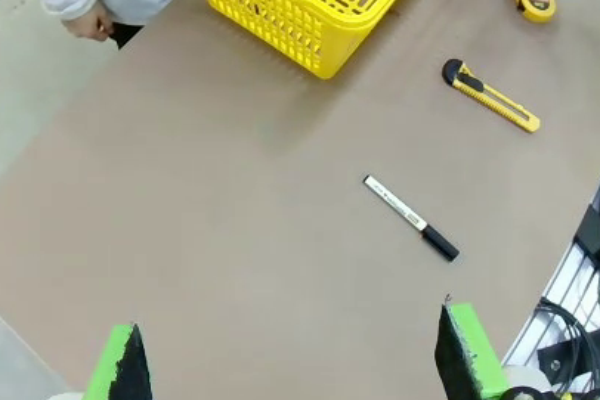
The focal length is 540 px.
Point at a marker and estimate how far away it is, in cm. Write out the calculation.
Position in the image: (411, 217)
Endpoints: (366, 177), (456, 258)
Apparent span = sqrt((456 - 366)^2 + (258 - 177)^2) = 121 px
Real span ≈ 13.9 cm
Depth = focal length * real span / apparent span = 540 * 13.9 / 121 = 62.0 cm
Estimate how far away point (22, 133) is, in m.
1.567
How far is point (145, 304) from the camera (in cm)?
56.1
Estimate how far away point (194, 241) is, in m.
0.582
